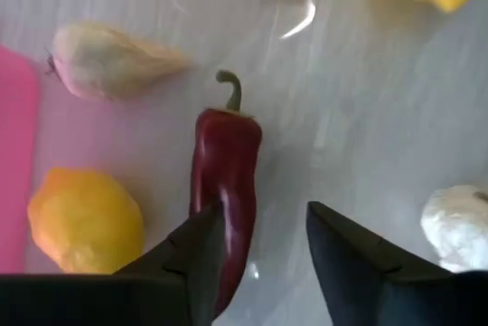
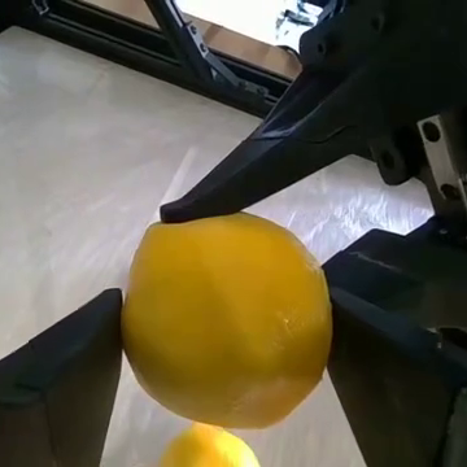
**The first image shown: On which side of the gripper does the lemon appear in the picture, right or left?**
left

